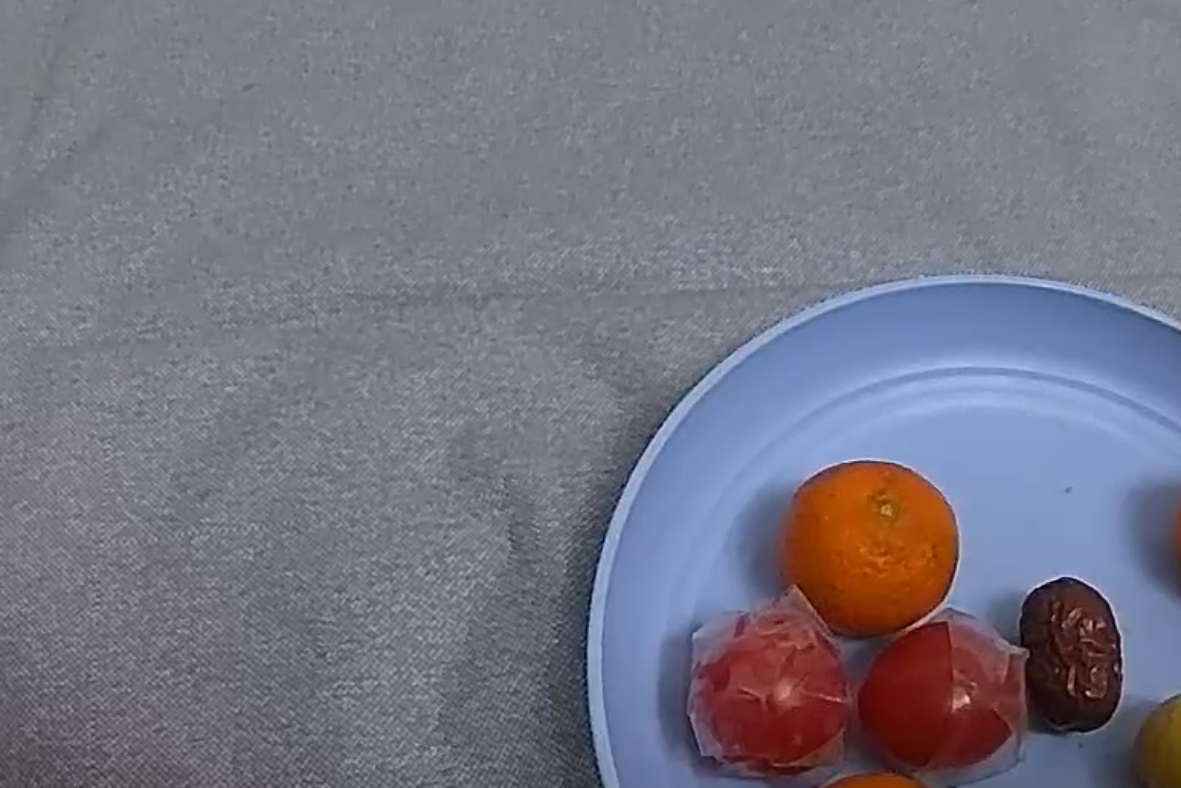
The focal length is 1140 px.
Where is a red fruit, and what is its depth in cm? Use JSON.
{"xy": [771, 698], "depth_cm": 20.6}
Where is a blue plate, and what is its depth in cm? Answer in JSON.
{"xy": [1059, 410], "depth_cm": 26.9}
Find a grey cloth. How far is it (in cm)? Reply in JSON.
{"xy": [58, 402], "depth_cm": 24.8}
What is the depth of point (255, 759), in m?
0.214
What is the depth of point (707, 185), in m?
0.306
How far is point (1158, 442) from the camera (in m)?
0.268
